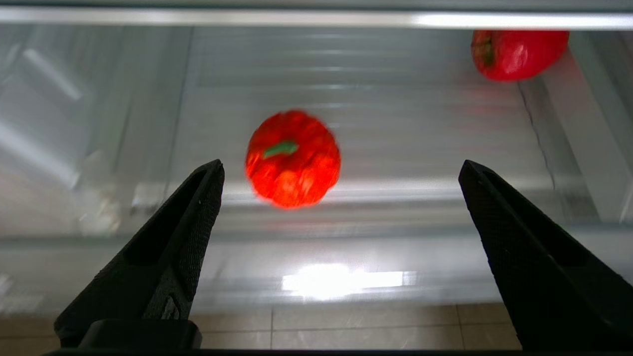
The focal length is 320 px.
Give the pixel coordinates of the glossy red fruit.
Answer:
(517,53)

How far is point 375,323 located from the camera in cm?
106.2

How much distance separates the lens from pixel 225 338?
102.3cm

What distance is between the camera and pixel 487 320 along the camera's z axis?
1.081 metres

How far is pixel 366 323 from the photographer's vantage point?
1.061 m

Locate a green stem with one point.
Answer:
(282, 149)

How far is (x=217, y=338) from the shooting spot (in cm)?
102.2
